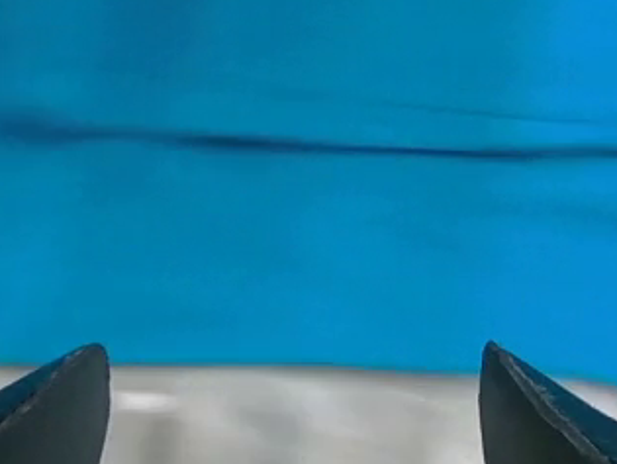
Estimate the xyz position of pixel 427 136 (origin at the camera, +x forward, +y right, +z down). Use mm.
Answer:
(250, 39, -31)

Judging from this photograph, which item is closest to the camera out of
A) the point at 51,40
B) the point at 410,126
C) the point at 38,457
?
the point at 38,457

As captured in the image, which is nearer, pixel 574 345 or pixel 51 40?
pixel 51 40

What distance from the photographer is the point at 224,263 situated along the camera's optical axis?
0.238m

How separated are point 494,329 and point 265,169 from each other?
0.301ft

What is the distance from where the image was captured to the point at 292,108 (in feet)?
0.796

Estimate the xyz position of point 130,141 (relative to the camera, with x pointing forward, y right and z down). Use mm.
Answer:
(233, -53, -27)

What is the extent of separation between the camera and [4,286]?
22.7 cm

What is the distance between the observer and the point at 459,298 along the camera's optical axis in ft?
0.823

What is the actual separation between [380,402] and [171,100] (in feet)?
0.378

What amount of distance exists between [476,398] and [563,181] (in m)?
0.078

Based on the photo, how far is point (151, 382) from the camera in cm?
23.5

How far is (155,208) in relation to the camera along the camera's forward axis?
235mm

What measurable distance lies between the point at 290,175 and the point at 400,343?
0.064m

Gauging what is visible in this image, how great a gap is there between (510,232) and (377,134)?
5.5 cm

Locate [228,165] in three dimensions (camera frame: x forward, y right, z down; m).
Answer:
(0.239, -0.025, -0.020)

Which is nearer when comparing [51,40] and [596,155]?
[51,40]

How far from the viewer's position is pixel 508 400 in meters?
0.123

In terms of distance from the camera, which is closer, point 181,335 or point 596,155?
point 181,335

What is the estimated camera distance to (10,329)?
22.7 cm

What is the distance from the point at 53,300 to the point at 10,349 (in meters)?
0.019

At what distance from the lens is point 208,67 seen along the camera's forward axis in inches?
9.35

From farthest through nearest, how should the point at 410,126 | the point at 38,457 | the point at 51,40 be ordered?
the point at 410,126
the point at 51,40
the point at 38,457
